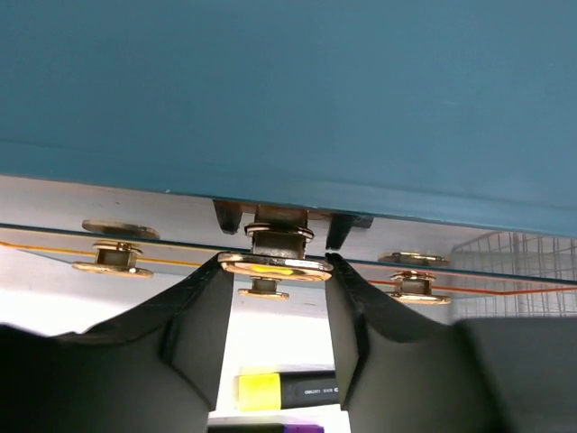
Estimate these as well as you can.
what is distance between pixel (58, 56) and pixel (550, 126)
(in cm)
~14.6 cm.

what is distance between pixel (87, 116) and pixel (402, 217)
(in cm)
~8.8 cm.

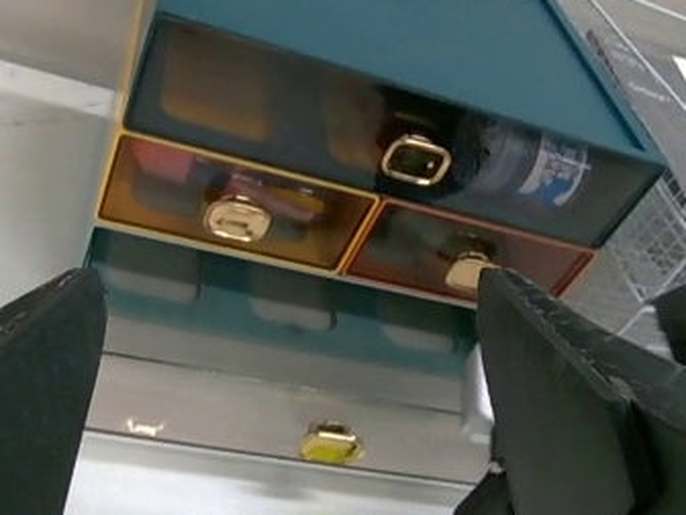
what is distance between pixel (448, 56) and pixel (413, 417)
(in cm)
~25.8 cm.

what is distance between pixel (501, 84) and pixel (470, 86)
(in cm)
~3.1 cm.

